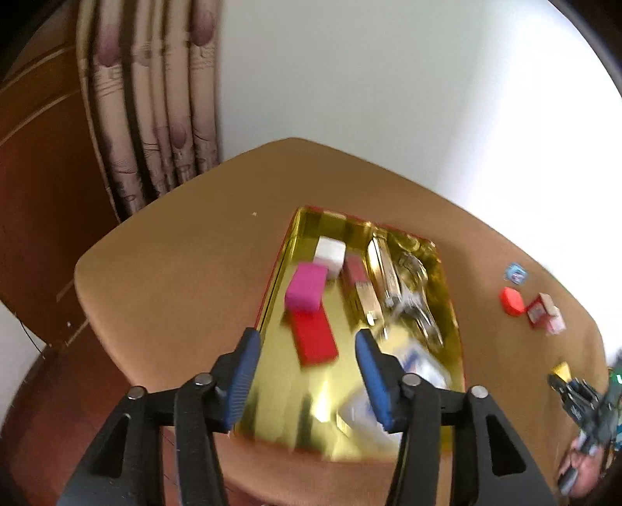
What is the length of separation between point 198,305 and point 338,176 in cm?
36.7

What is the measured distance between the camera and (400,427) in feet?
0.201

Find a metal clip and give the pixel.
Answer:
(422, 315)

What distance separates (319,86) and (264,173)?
30.3 cm

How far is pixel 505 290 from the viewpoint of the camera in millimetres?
300

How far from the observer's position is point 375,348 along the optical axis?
0.095 metres

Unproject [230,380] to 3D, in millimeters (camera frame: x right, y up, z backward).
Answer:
(-27, -41, -75)

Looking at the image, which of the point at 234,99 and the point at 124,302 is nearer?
the point at 124,302

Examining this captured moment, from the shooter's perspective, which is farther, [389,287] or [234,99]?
[234,99]

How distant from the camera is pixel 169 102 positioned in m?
0.515

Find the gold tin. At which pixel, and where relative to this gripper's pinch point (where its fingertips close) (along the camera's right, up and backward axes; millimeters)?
[449, 312], offset (153, -15, -91)

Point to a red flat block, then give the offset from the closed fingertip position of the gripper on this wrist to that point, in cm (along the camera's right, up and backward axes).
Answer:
[314,341], offset (0.6, -3.2, -7.4)

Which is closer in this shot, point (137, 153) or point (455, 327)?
point (455, 327)

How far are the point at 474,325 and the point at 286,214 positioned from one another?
32.3cm

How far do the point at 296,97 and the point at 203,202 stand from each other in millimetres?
419

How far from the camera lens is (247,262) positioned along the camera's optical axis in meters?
0.287

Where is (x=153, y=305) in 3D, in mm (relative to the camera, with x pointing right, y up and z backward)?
(-176, -45, -229)

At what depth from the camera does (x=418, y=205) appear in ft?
1.448

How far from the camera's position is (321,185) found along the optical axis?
429mm

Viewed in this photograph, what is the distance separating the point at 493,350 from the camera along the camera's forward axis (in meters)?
0.241
